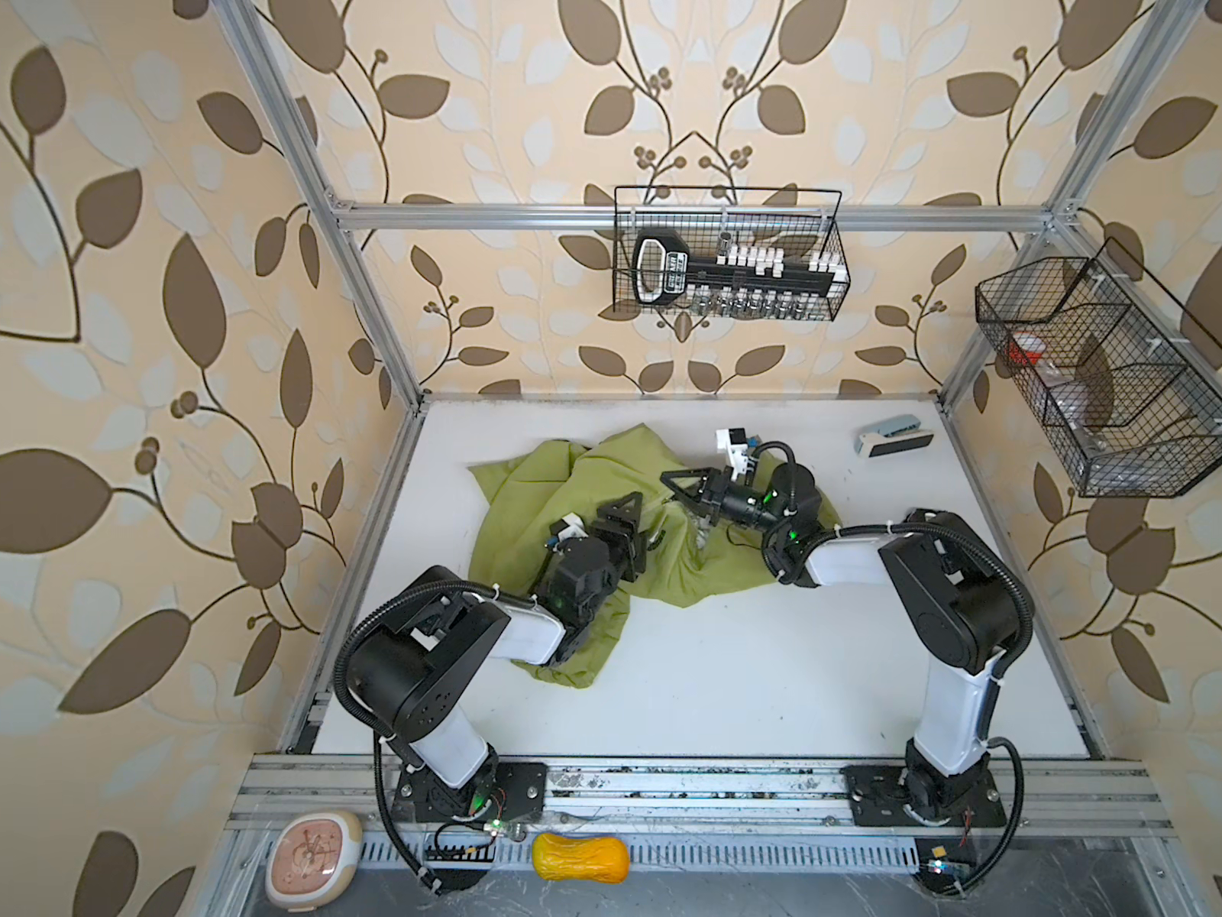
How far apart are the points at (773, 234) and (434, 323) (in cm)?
66.8
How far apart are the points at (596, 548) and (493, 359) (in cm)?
62.5
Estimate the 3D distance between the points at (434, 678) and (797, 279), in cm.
70.2
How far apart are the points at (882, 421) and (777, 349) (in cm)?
26.8
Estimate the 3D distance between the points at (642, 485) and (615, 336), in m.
0.397
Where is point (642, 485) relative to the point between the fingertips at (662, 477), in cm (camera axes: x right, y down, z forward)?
-3.0, 1.4, 1.6
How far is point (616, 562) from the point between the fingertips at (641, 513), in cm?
12.5
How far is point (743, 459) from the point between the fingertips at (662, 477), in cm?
12.7
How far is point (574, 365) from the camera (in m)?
1.202
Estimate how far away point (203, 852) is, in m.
0.721
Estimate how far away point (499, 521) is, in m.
0.995
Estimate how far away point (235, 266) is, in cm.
75.4
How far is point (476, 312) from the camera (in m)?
1.105
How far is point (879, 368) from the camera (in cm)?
121.2
